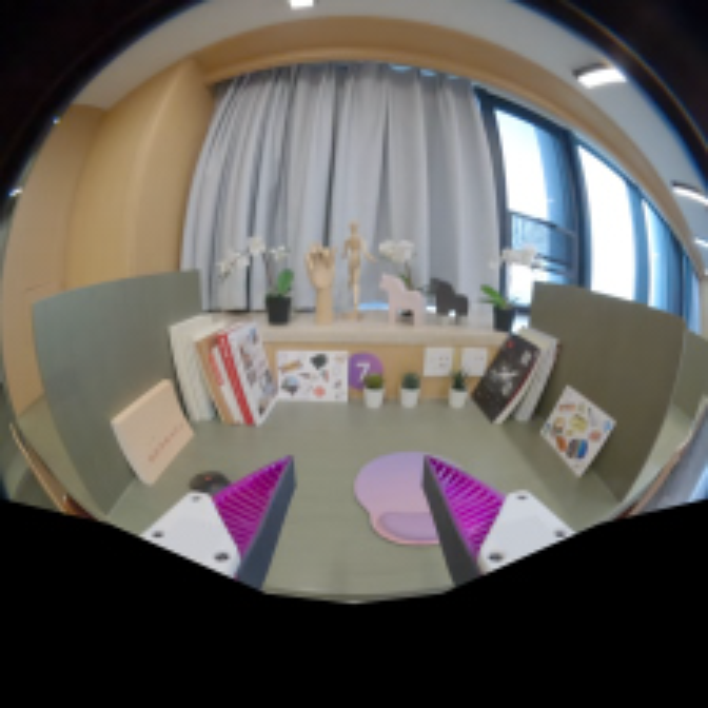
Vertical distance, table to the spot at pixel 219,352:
198 millimeters.
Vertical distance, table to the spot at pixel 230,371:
149 millimeters.
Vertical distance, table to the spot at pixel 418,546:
0 millimeters.
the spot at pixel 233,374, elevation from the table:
143 millimeters.
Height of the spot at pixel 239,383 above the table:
121 millimeters.
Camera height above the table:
388 millimeters.
